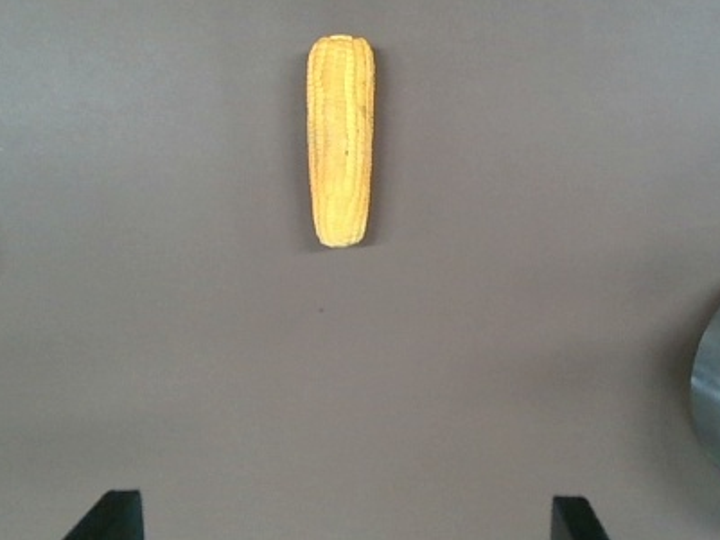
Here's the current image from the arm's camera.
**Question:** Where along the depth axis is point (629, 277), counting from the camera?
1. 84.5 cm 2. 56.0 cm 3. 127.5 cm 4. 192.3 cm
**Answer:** 2.

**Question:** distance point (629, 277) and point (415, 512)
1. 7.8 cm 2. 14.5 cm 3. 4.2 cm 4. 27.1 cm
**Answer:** 4.

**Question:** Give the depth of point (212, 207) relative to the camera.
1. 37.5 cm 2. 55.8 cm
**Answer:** 2.

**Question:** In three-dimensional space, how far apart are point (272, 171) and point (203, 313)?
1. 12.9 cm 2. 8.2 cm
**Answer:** 1.

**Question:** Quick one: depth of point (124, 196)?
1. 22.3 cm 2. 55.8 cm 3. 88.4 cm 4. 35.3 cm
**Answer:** 2.

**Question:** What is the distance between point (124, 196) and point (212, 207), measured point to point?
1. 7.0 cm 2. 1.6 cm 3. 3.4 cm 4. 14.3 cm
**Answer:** 1.

